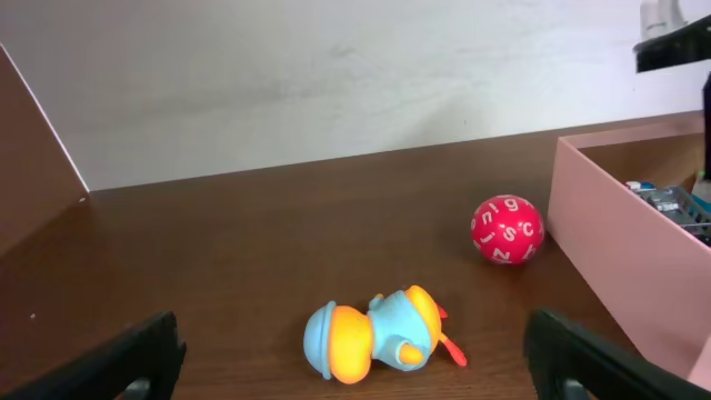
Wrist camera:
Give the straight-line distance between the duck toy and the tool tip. 6.6 inches.
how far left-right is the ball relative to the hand 5.3 inches right.
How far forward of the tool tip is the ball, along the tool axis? 8.0 inches.
